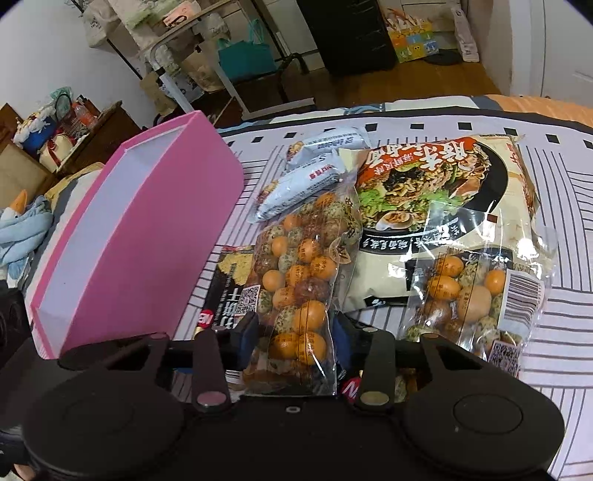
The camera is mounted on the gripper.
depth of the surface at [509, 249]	5.0 inches.
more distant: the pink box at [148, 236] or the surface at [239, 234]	The surface at [239, 234].
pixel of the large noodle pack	[437, 207]
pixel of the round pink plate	Round pink plate not visible.
